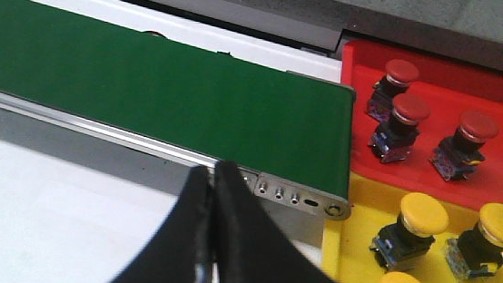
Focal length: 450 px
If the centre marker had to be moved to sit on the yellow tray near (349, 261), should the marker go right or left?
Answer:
Right
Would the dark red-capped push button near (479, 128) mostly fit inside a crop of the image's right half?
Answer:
Yes
